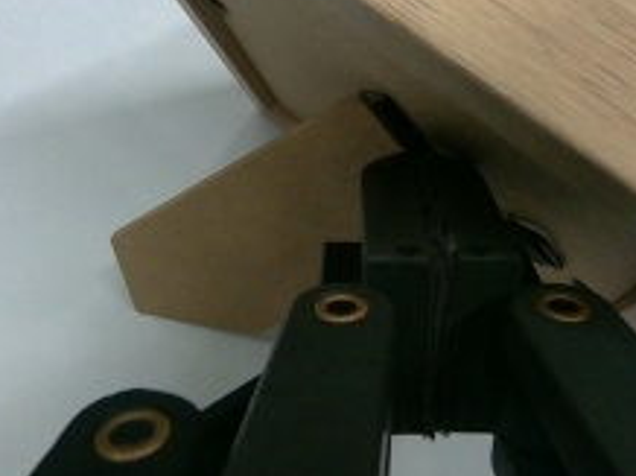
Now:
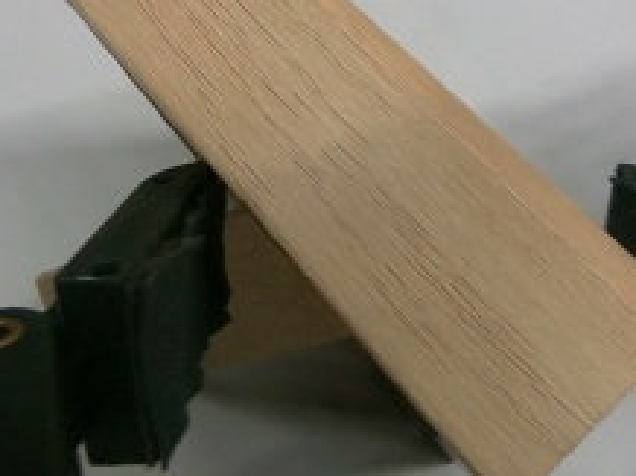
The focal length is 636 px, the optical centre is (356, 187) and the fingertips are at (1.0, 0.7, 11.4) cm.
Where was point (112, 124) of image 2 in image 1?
[151, 81]
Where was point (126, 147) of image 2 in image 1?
[173, 102]
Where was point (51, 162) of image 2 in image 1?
[95, 128]
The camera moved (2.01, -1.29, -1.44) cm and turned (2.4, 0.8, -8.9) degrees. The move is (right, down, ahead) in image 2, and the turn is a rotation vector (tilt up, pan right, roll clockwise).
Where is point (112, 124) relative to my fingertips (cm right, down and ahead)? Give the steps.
Same point in image 1: (151, 81)
Lens distortion: small
Corrected for the turn = (151, 81) rotated by (-2.4, -0.8, 8.9) degrees = (159, 77)
Parallax in x = 159 - 112 = 47 px
Pixels from centre = 159 - 356 = -197 px
Depth = (focal length * move right - pixels from centre * move ahead) / parallax = (636 * 2.01 - (-197) * (-1.44)) / 47 = (1278.36 - 283.68) / 47 = 994.68 / 47 = 21.2 cm
Right of the camera = (x - centre x) * depth / focal length = (112 - 356) * 21.2 / 636 = -8.1 cm
Down from the camera = (y - centre y) * depth / focal length = (124 - 187) * 21.2 / 636 = -2.1 cm
From the fingertips = (right, down, depth) - fingertips = (-8.1, -2.1, 21.2) - (1.0, 0.7, 11.4) = (-9.1, -2.8, 9.8) cm
Between the fingers? no
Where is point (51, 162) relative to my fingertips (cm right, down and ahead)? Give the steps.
Same point in image 1: (95, 128)
Lens distortion: small
Corrected for the turn = (95, 128) rotated by (-2.4, -0.8, 8.9) degrees = (96, 114)
Parallax in y = 114 - 162 = -48 px
Pixels from centre = 114 - 187 = -73 px
Depth = (focal length * move down - pixels from centre * move ahead) / parallax = (636 * (-1.29) - (-73) * (-1.44)) / (-48) = (-820.44 - 105.12) / (-48) = -925.56 / (-48) = 19.3 cm
Right of the camera = (x - centre x) * depth / focal length = (51 - 356) * 19.3 / 636 = -9.3 cm
Down from the camera = (y - centre y) * depth / focal length = (162 - 187) * 19.3 / 636 = -0.8 cm
From the fingertips = (right, down, depth) - fingertips = (-9.3, -0.8, 19.3) - (1.0, 0.7, 11.4) = (-10.3, -1.5, 7.9) cm
Between the fingers? no
